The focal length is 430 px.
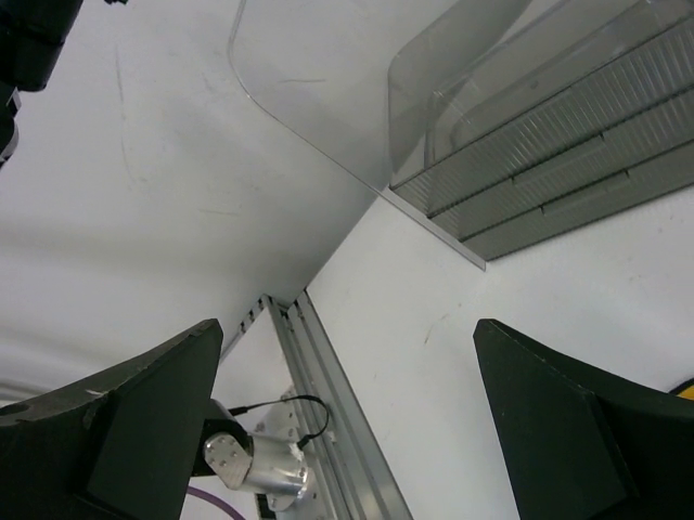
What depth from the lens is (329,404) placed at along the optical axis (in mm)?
552

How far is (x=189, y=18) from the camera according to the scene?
0.561 metres

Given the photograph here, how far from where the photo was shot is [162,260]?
71.8cm

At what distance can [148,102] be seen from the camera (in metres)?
0.593

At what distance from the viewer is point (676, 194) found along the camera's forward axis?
1.128 ft

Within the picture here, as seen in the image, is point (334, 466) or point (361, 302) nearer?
point (334, 466)

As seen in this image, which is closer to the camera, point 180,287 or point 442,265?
point 442,265

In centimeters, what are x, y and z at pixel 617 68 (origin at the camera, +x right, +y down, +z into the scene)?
(15.7, -11.5, 25.0)

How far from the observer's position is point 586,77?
0.841 ft

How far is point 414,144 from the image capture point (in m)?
0.416

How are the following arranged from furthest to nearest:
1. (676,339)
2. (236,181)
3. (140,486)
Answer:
(236,181)
(676,339)
(140,486)

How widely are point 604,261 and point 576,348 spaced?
8.0 cm

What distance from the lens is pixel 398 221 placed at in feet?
1.970

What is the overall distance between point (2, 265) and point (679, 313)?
83.3 centimetres

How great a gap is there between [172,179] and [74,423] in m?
0.649

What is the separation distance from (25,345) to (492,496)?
76.5 cm

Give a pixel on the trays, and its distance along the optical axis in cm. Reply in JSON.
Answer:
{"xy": [542, 141], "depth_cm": 30.1}

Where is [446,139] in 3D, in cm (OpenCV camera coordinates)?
(10.2, -13.5, 46.4)
